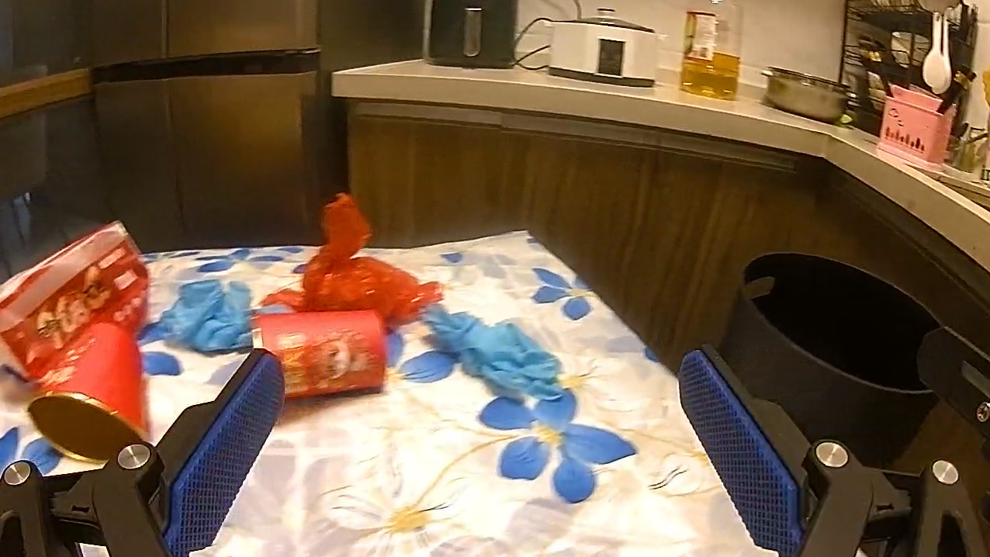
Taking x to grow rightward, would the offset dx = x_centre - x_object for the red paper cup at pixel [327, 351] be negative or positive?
Positive
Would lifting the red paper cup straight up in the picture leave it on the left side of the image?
Yes
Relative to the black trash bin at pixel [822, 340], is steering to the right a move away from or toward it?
Toward
